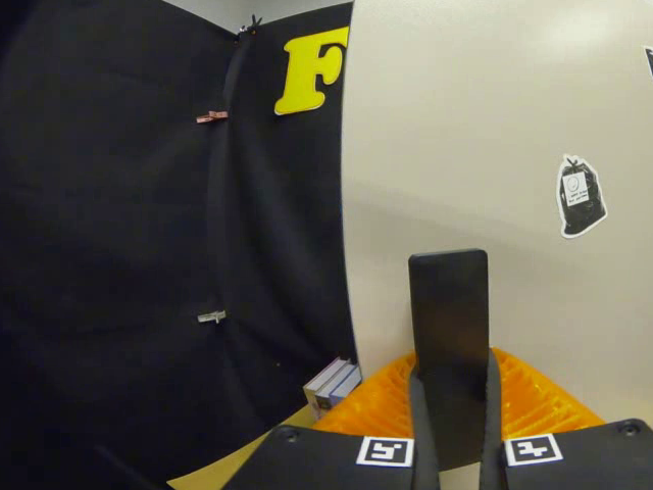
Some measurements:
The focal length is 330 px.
How far is the spot at (443, 217) from me, looking through this camera?
=> 0.138 m.
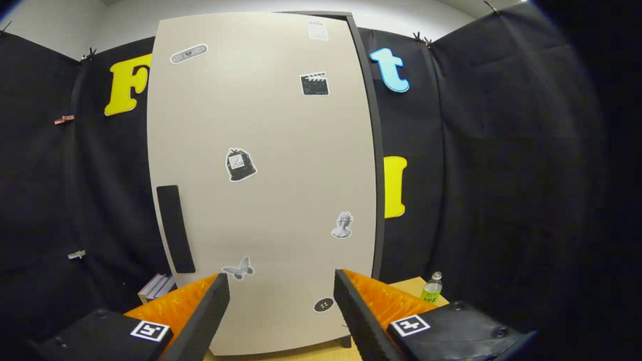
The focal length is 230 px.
How far is the spot at (415, 32) from me, looking through this camera?
=> 1.000 m.
